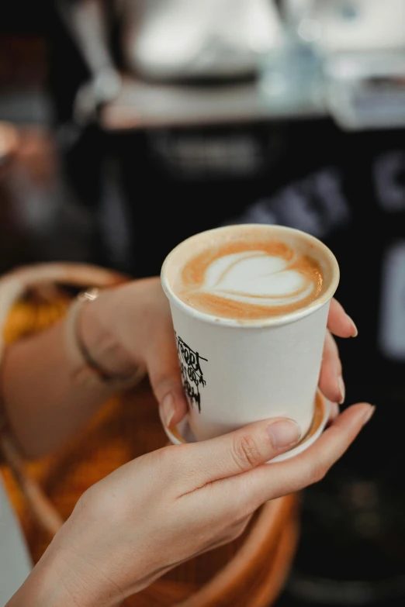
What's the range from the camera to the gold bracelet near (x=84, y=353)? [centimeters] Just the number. 49.7
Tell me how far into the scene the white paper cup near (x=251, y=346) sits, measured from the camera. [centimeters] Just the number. 34.8
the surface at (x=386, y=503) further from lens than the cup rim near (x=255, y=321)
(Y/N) Y.
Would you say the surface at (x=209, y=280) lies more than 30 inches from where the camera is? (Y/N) N.
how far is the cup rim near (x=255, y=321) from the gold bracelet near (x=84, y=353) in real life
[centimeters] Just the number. 18.3
